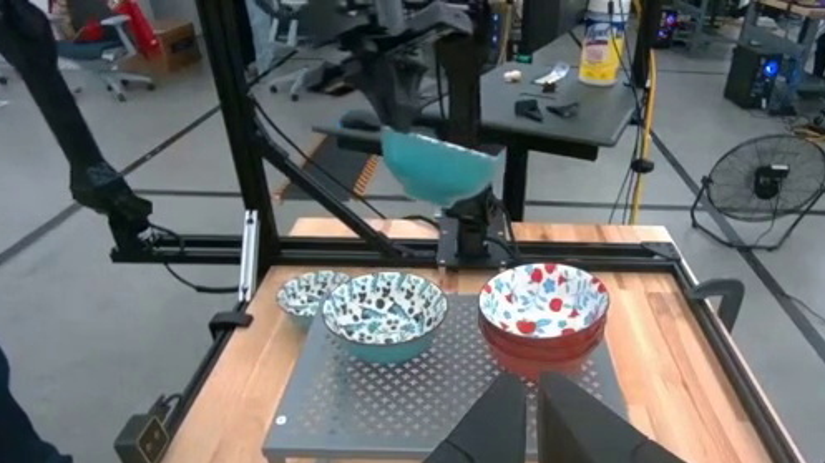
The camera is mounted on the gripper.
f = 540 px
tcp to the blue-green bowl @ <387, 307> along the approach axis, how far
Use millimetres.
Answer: 401
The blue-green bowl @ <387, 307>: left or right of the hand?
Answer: left
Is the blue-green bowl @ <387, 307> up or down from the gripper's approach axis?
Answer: down
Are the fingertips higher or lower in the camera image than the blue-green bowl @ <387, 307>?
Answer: lower
